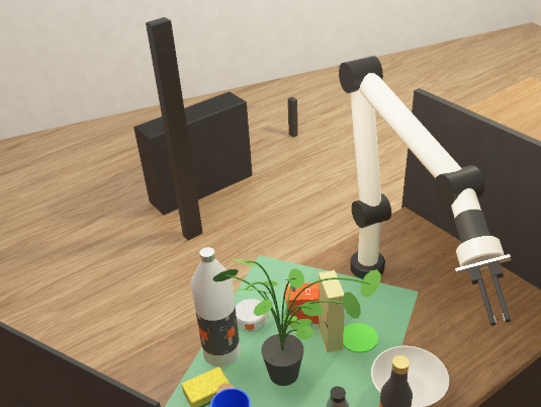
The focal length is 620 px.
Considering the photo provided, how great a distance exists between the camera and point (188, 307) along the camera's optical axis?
2523mm

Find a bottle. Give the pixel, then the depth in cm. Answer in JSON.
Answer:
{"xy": [395, 404], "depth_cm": 114.2}

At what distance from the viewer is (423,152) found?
4.297 ft

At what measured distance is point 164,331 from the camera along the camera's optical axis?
7.942ft

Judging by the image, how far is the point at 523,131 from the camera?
84.36 inches

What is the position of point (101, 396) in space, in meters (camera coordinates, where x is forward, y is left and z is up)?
(0.821, 0.228, -0.260)

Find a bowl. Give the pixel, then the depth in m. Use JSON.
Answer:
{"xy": [421, 374], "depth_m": 1.358}

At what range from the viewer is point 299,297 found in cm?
146.0

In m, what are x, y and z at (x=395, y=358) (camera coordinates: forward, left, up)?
(1.118, -0.229, -0.284)

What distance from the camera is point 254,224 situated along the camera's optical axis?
2.953 meters

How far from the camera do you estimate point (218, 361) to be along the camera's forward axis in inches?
55.12

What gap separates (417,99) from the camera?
5.468ft

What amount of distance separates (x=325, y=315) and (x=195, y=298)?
29.9cm

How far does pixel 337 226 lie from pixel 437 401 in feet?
5.358
